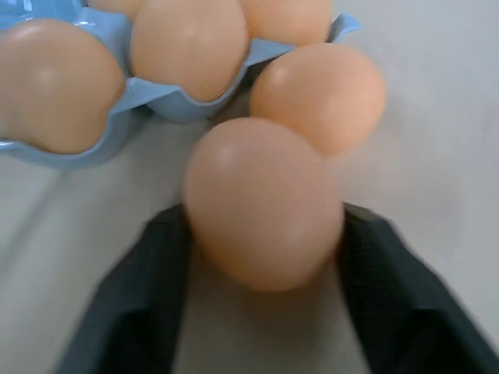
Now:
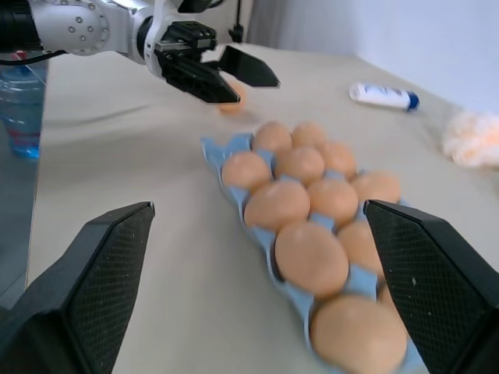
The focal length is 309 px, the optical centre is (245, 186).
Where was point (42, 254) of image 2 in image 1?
out of view
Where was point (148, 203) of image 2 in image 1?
on the gripper
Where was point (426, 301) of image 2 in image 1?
on the gripper
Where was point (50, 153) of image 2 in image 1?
out of view
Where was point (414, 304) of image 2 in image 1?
on the gripper
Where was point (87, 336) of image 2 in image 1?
on the gripper
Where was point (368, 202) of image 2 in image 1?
on the gripper
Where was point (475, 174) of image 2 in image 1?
out of view
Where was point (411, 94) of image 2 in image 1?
out of view
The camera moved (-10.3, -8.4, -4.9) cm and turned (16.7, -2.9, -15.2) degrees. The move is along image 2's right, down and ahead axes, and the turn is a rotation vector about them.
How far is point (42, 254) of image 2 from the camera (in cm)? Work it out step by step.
In image 1: out of view, so can't triangulate
Depth by eye ≈ 21.2 cm
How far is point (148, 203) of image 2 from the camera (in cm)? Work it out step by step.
In image 1: it moves with the camera, so can't triangulate
Depth by eye ≈ 9.9 cm
